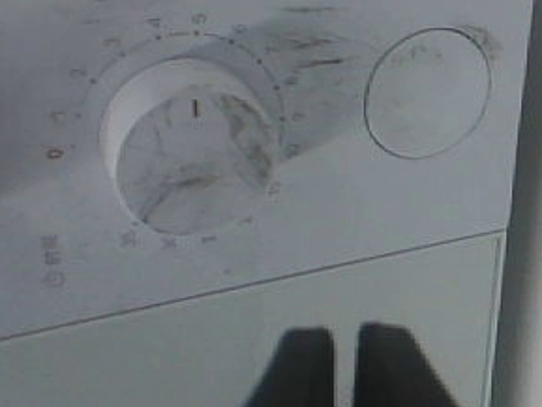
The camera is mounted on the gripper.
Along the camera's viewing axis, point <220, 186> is 20.7 centimeters out.
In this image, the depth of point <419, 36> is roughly 22.5 centimeters.
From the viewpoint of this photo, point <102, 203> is 22.0 centimeters away.
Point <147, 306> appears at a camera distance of 23.8 centimeters.
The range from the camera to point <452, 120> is 24.0 centimeters.
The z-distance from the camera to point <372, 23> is 21.9 centimeters.
